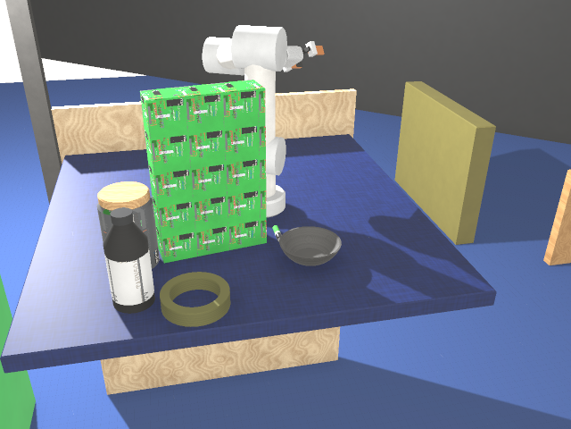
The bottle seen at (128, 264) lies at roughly 0.782 m from the camera.
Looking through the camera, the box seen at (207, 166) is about 0.890 m away.
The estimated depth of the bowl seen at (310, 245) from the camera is 0.983 m.
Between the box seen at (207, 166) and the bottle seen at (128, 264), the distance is 0.205 m.
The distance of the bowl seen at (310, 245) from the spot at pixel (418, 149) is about 1.961 m.
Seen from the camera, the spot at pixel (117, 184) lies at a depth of 0.895 m.
